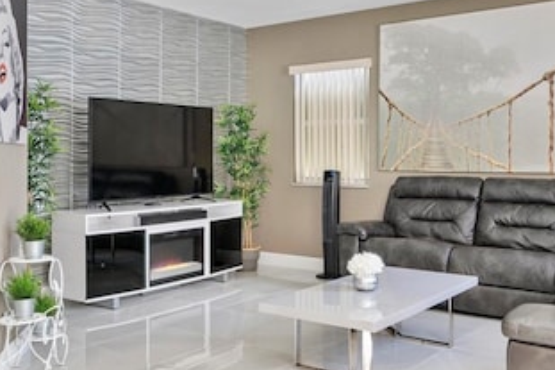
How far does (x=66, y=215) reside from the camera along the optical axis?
189 inches

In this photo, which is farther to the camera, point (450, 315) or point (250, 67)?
point (250, 67)

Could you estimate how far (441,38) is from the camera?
221 inches

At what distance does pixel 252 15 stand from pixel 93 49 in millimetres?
1785

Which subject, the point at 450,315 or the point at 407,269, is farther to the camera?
the point at 407,269

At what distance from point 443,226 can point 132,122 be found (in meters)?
2.81

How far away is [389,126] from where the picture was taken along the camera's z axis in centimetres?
597

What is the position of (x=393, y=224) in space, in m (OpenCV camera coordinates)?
(1.04, 0.34, 5.49)

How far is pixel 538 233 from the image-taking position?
187 inches

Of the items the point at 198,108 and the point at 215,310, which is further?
the point at 198,108

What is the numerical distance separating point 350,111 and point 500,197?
6.05ft

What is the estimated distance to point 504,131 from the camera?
533 cm

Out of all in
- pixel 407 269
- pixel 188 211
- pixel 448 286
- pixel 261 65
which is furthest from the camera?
pixel 261 65

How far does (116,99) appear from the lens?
537 cm

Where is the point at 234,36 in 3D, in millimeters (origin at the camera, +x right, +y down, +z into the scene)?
(-484, -1676, 6813)

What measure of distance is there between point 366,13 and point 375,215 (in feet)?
6.67

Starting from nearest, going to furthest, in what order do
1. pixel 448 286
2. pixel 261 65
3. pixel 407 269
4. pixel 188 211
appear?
pixel 448 286 → pixel 407 269 → pixel 188 211 → pixel 261 65

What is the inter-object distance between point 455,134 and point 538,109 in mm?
741

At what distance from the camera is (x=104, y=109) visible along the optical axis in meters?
5.07

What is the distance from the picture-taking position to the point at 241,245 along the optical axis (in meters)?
6.17

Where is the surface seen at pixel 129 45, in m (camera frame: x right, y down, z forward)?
(-1.38, -1.30, 5.63)

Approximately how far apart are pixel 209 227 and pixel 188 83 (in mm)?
1581

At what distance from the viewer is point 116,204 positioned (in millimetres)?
5421
